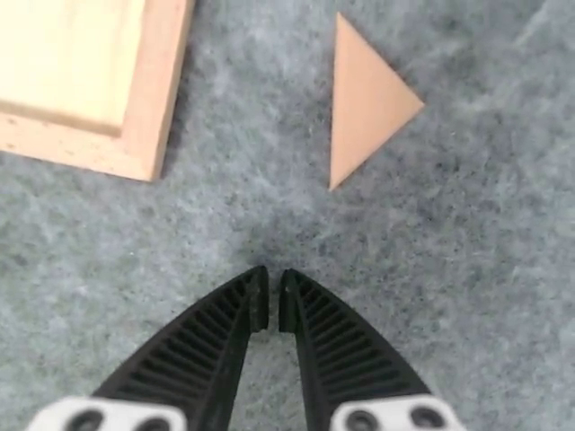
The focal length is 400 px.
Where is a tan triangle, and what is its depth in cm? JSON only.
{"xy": [363, 100], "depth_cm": 11.2}
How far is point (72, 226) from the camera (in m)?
0.12
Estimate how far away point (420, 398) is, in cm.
7.4
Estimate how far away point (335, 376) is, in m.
0.09
